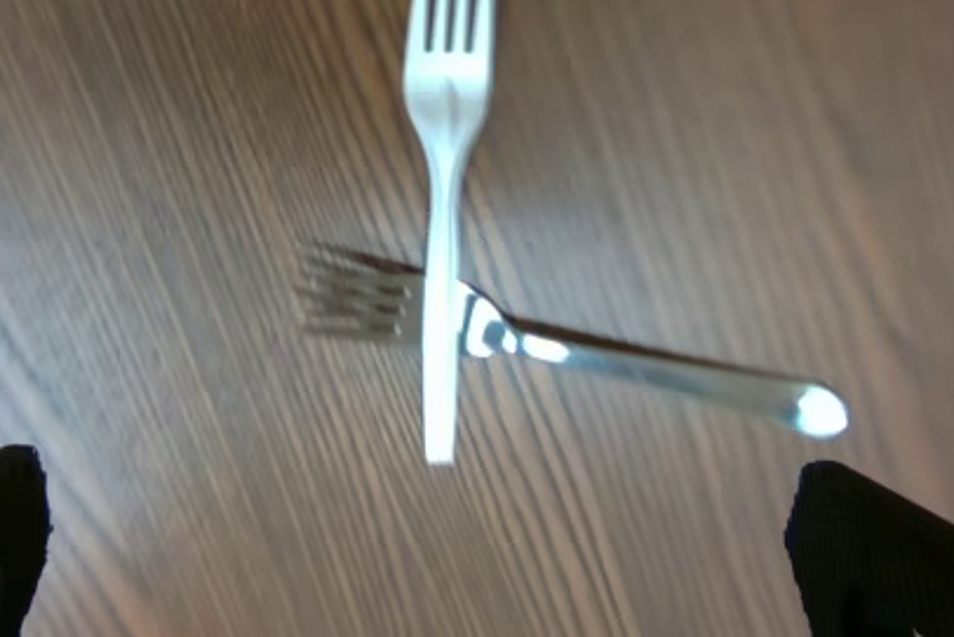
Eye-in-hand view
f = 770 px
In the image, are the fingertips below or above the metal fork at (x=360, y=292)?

The fingertips appear below the metal fork at (x=360, y=292) in the image.

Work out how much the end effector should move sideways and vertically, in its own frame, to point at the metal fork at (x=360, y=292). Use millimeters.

Move the gripper 20 millimeters left and 62 millimeters down.

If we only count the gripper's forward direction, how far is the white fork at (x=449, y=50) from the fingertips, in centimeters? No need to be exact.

About 17 centimeters along the axis.

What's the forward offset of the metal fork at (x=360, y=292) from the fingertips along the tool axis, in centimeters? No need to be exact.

15 centimeters in the pointing direction.

